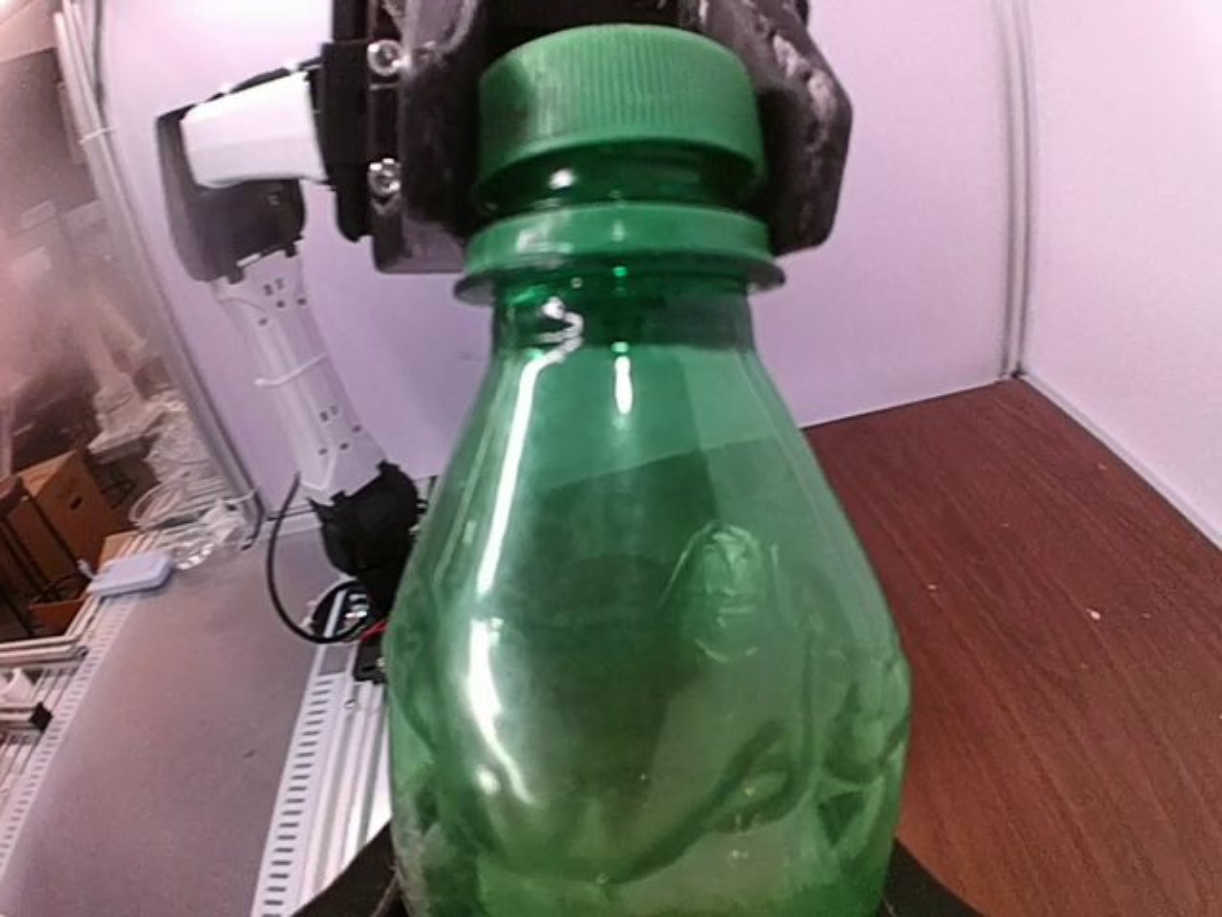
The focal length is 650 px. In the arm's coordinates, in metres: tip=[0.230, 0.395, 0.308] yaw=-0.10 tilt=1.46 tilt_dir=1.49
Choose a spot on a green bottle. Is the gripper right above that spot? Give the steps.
Green bottle: at (650, 631)
Where the gripper would land: (630, 801)
Gap right in the picture ≈ 0.012 m
Gap up in the picture ≈ -0.015 m, ignoring height (the point only appears above the landing spot because of the viewpoint)
Picture right, in the arm's axes = (cos(yaw), sin(yaw)) = (cos(-0.10), sin(-0.10)) = (0.995, -0.100)
Picture up, in the arm's axes = (-sin(yaw), cos(yaw)) = (0.100, 0.995)
Move = gap right · picture right + gap up · picture up = 0.012 · (0.995, -0.100) + (-0.015) · (0.100, 0.995) = (0.010, -0.016) m
New position = tip + move = (0.230, 0.395) + (0.010, -0.016) = (0.240, 0.379) m
Length of the move = √(0.010² + (-0.016)²) = 0.019 m
Lined up (within 0.02 m)? 0.019 < 0.02, so yes
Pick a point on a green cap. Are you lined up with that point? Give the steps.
Green cap: at (611, 106)
Where the gripper would land: (630, 801)
Gap right in the picture ≈ 0.015 m, ignoring height (the point only appears left of the landing spot because of the viewpoint)
Gap up in the picture ≈ 0.011 m
Picture right, in the arm's axes = (cos(yaw), sin(yaw)) = (cos(-0.10), sin(-0.10)) = (0.995, -0.100)
Picture up, in the arm's axes = (-sin(yaw), cos(yaw)) = (0.100, 0.995)
Move = gap right · picture right + gap up · picture up = 0.015 · (0.995, -0.100) + 0.011 · (0.100, 0.995) = (0.016, 0.009) m
New position = tip + move = (0.230, 0.395) + (0.016, 0.009) = (0.246, 0.404) m
Length of the move = √(0.016² + 0.009²) = 0.018 m
Lined up (within 0.02 m)? 0.018 < 0.02, so yes
